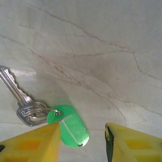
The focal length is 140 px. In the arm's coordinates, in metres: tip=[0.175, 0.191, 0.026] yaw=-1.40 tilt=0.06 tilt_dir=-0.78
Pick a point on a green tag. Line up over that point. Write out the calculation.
Green tag: at (69, 125)
Going straight down, the gripper lands at: (81, 114)
Offset right in the picture ≈ -0.009 m
Offset up in the picture ≈ -0.005 m
Picture right, in the arm's axes = (cos(yaw), sin(yaw)) = (cos(-1.40), sin(-1.40)) = (0.170, -0.985)
Picture up, in the arm's axes = (-sin(yaw), cos(yaw)) = (0.985, 0.170)
Move = offset right × picture right + offset up × picture up = -0.009 × (0.170, -0.985) + (-0.005) × (0.985, 0.170) = (-0.006, 0.008) m
New position = tip + move = (0.175, 0.191) + (-0.006, 0.008) = (0.169, 0.199) m
Distance to move = √((-0.006)² + 0.008²) = 0.010 m
Lined up before the move (within 0.02 m)? 0.010 < 0.02, so yes
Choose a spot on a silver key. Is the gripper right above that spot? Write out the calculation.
Silver key: at (18, 95)
Going straight down, the gripper lands at: (81, 114)
Offset right in the picture ≈ -0.044 m
Offset up in the picture ≈ 0.020 m
Picture right, in the arm's axes = (cos(yaw), sin(yaw)) = (cos(-1.40), sin(-1.40)) = (0.170, -0.985)
Picture up, in the arm's axes = (-sin(yaw), cos(yaw)) = (0.985, 0.170)
Move = offset right × picture right + offset up × picture up = -0.044 × (0.170, -0.985) + 0.020 × (0.985, 0.170) = (0.012, 0.047) m
New position = tip + move = (0.175, 0.191) + (0.012, 0.047) = (0.187, 0.238) m
Distance to move = √(0.012² + 0.047²) = 0.049 m
Lined up (within 0.02 m)? 0.049 ≥ 0.02, so no
